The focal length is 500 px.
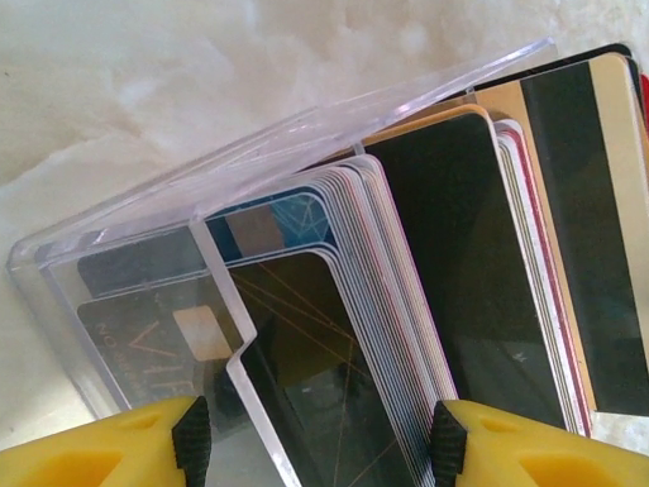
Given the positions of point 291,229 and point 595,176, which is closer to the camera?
point 291,229

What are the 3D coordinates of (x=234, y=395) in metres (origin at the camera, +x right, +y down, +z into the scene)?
(-0.017, 0.028, 0.092)

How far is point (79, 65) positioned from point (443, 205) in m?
0.083

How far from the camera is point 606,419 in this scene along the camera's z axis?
0.328 meters

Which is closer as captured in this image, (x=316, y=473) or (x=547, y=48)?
(x=316, y=473)

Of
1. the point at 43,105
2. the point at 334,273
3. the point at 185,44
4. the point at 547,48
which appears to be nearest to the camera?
the point at 334,273

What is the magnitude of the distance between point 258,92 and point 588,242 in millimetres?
93

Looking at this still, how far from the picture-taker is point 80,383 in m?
0.105

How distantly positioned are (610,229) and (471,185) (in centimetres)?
4.2

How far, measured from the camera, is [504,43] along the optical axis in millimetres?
239

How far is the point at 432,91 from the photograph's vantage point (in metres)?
0.185

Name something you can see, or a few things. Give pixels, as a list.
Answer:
- holder (300, 143)

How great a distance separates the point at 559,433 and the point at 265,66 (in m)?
0.115

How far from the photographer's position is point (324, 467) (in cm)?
9.3

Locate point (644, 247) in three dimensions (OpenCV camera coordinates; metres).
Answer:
(0.073, 0.001, 0.114)

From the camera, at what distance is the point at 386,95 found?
0.576 ft

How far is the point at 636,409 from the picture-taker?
0.124 metres

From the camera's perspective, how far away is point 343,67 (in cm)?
16.2
